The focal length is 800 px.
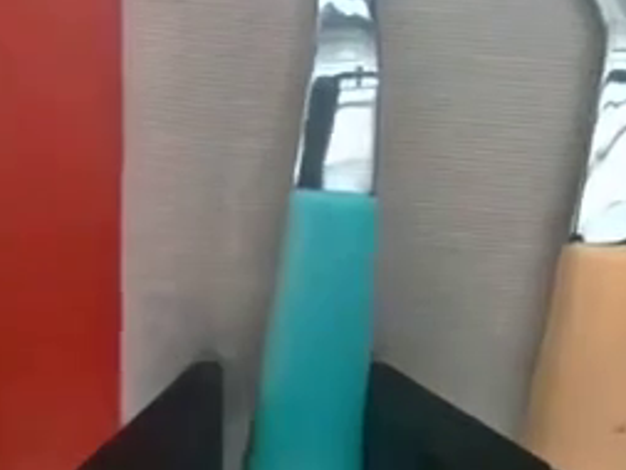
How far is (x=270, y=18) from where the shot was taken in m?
0.098

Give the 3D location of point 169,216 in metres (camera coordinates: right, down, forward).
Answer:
(-0.018, -0.002, 0.101)

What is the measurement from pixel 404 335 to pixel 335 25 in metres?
0.040

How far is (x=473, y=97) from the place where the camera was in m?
0.102

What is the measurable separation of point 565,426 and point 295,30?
5.9 cm

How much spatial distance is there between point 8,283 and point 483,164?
0.063 m

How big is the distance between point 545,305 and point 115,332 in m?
0.056

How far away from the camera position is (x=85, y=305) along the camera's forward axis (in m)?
0.104

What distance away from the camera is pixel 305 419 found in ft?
0.324

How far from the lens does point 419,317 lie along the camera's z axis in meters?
0.106

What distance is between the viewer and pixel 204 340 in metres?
0.104

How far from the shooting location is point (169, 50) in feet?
0.321

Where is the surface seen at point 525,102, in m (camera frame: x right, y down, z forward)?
(0.025, -0.016, 0.102)

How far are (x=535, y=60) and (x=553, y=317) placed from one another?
0.032 metres

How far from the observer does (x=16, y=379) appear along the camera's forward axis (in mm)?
105

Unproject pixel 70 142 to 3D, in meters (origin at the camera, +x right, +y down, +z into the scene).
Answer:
(-0.031, -0.012, 0.101)

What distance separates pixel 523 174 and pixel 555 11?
0.020m

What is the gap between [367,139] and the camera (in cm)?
10.0
